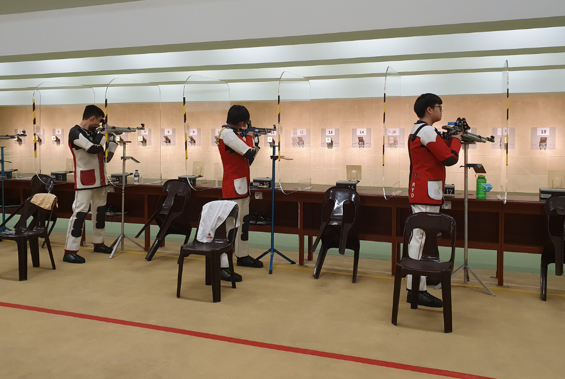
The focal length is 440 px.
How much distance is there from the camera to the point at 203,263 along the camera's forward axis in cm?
459

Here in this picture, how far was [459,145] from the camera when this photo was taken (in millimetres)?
3362

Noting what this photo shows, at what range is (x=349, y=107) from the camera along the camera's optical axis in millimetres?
6331

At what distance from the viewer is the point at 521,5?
12.3 ft

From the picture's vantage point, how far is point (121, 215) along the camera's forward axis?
17.1 feet

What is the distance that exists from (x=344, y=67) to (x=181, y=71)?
2.25 m

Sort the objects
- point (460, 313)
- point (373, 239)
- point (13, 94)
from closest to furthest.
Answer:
point (460, 313)
point (373, 239)
point (13, 94)

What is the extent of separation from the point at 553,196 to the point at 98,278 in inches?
156

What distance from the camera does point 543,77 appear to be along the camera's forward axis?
5621 mm

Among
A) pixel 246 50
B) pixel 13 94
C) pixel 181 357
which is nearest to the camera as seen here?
pixel 181 357

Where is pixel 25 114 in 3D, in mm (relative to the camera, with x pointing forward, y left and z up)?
(6652, 3852, 1126)

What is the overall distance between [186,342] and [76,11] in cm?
432

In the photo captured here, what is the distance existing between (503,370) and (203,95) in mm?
4118

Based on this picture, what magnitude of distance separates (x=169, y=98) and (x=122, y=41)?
1.44 m

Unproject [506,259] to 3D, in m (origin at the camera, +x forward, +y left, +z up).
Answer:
(4.91, -2.47, -0.78)

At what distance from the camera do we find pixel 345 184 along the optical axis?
14.6 ft

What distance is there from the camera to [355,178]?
15.7 ft

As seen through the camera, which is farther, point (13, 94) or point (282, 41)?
point (13, 94)

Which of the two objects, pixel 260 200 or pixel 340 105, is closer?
pixel 260 200

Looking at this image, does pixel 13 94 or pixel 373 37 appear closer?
pixel 373 37

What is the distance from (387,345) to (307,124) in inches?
108

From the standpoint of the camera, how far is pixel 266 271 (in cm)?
429

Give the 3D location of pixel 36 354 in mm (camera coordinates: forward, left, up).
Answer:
(2489, 1380, -929)
